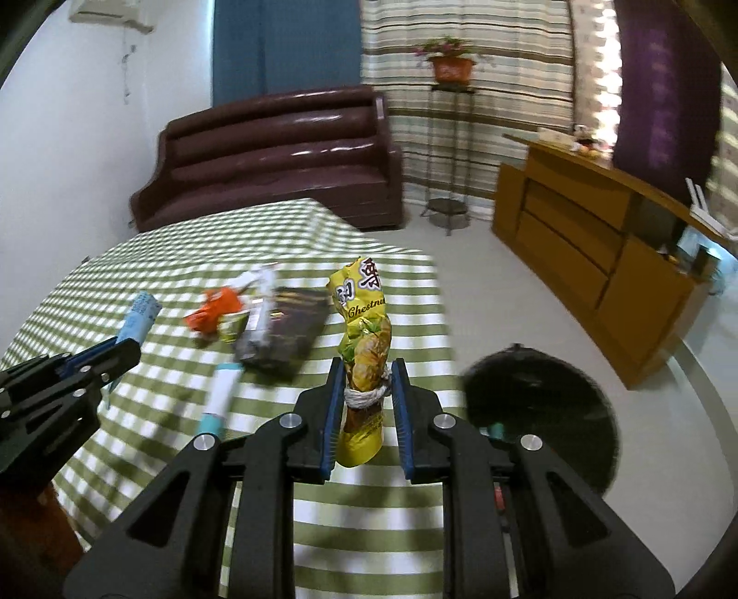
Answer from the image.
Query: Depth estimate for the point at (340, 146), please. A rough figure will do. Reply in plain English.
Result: That's 184 cm.
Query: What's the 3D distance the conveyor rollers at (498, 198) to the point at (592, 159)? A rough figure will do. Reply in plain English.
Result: This photo doesn't show any conveyor rollers.
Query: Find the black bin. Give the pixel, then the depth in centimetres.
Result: (540, 415), 31 cm
